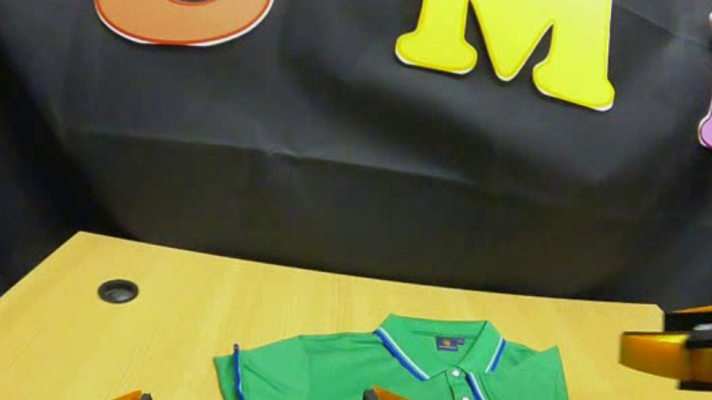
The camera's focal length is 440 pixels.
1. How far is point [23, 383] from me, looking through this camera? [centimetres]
around 26.4 cm
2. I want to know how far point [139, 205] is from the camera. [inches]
around 22.5 in
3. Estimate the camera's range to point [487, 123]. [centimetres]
around 56.6 cm
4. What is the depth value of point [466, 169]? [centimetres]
around 58.5 cm
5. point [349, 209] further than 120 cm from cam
no
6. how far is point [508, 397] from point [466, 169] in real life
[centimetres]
around 33.8 cm
